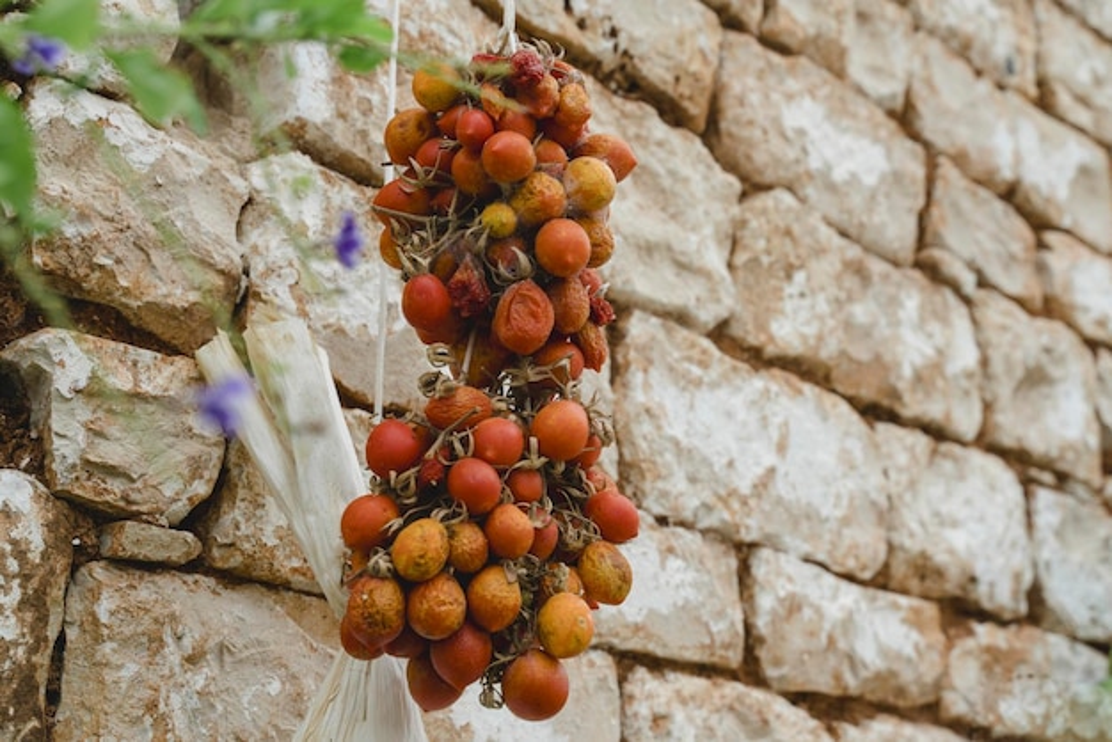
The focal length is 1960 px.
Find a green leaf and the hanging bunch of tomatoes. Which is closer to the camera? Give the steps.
Green leaf: pixel (158, 89), depth ≈ 80.4 cm
Hanging bunch of tomatoes: pixel (496, 393), depth ≈ 115.2 cm
Compare the depths: 80.4 < 115.2
Closer to the camera: green leaf
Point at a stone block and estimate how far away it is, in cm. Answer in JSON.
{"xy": [746, 451], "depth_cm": 164.2}
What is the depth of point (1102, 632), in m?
1.968
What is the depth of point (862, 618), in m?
1.697
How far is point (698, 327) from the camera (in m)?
1.644
